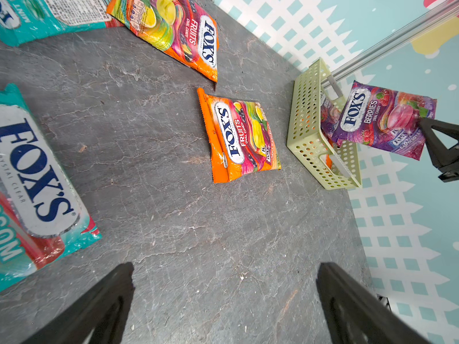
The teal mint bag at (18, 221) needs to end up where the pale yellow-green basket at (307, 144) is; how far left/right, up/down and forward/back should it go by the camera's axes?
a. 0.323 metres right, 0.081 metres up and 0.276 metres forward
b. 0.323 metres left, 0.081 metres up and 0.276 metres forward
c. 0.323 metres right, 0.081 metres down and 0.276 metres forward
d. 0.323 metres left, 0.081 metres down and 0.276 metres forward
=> a.
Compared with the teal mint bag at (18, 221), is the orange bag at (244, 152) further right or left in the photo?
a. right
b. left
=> a.
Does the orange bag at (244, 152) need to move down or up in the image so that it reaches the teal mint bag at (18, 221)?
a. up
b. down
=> b.
